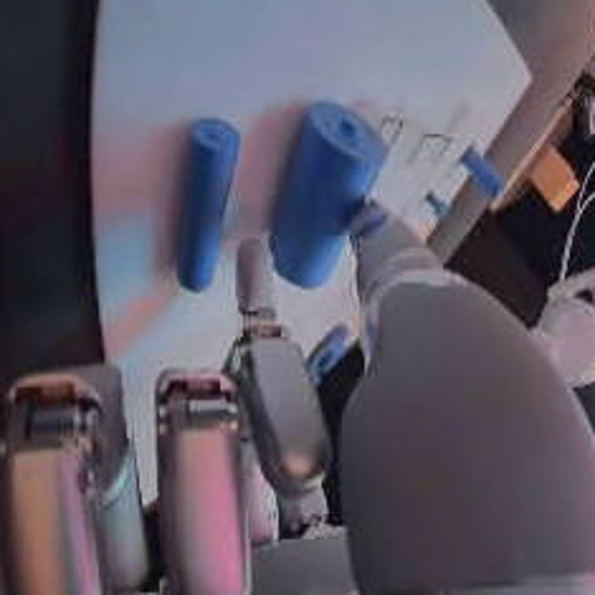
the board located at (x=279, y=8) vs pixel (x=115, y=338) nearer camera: the board located at (x=279, y=8)
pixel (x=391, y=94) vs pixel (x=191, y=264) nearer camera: pixel (x=191, y=264)
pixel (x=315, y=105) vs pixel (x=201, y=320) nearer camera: pixel (x=315, y=105)
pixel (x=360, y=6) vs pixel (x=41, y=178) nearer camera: pixel (x=41, y=178)
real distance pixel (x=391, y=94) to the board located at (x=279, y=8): 8 centimetres
